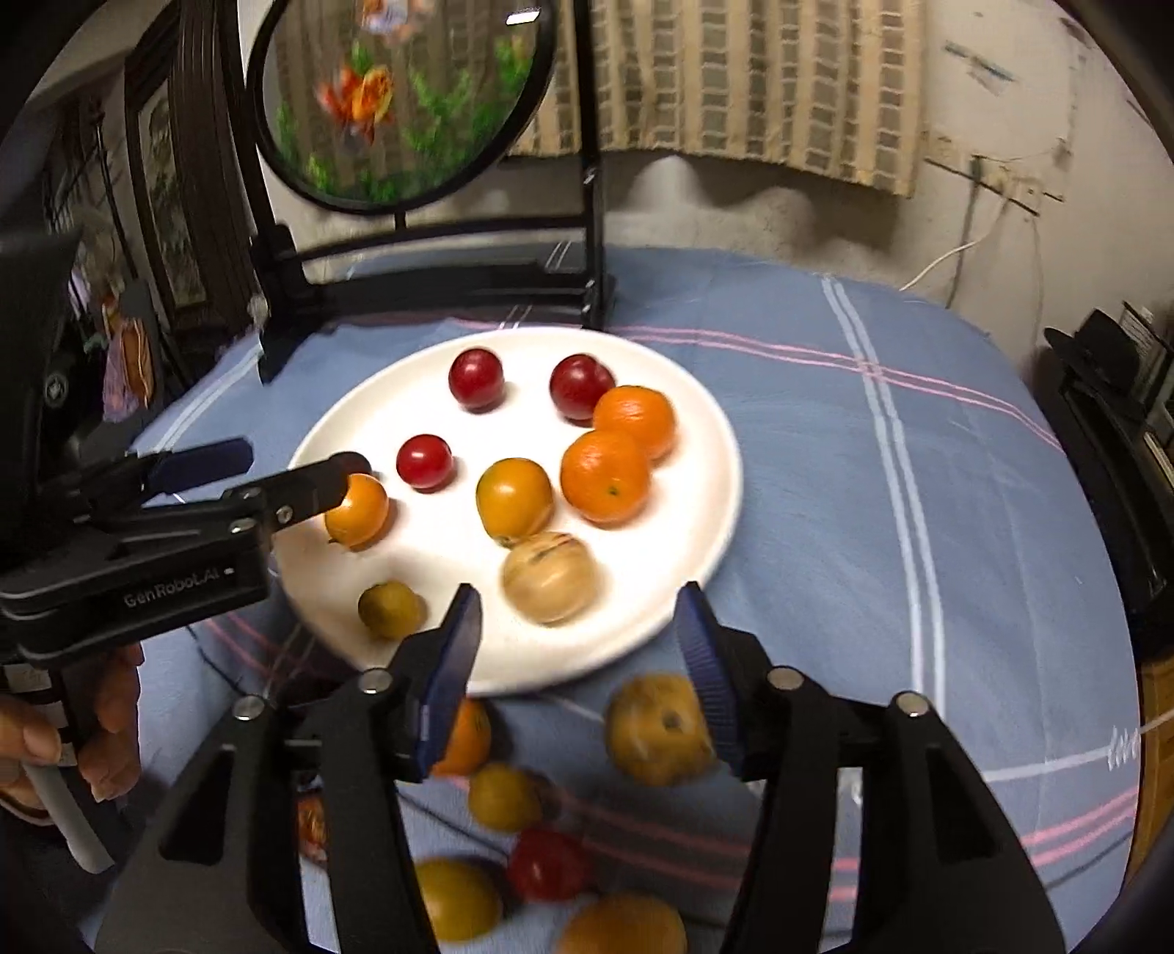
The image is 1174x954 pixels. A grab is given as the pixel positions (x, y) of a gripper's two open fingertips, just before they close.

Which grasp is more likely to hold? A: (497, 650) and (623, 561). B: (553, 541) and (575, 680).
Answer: A

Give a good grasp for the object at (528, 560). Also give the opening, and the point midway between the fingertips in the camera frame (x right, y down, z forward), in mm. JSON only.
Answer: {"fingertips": [[485, 611], [620, 577]], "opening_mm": 63, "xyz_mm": [-13, 51, 196]}

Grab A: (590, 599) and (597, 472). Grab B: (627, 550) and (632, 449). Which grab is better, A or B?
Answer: B

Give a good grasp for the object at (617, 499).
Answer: [[549, 466], [680, 513]]

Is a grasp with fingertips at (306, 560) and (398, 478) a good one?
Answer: No

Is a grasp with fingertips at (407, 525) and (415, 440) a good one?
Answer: Yes

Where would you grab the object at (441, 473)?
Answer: [[382, 514], [465, 433]]

